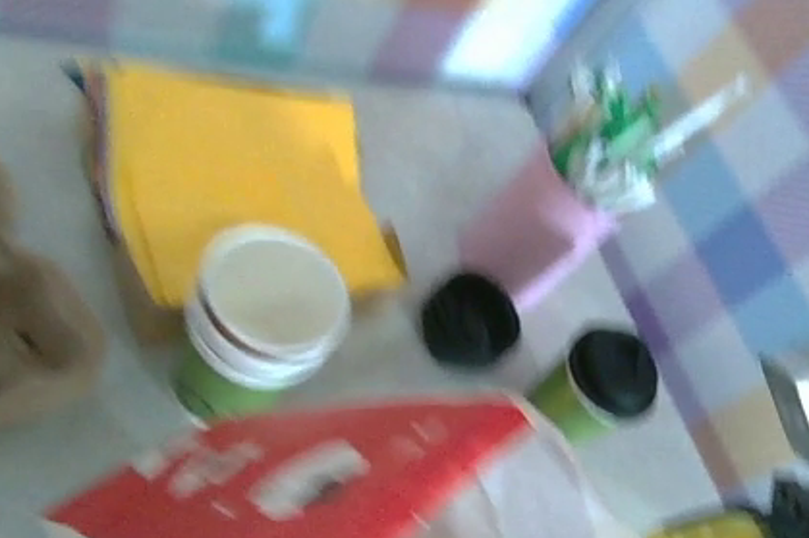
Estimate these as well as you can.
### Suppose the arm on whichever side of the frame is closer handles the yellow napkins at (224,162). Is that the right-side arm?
No.

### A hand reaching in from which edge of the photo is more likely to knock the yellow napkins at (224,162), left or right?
Left.

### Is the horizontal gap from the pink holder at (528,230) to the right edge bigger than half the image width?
No.

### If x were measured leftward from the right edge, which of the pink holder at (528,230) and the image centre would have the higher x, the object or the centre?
The centre.

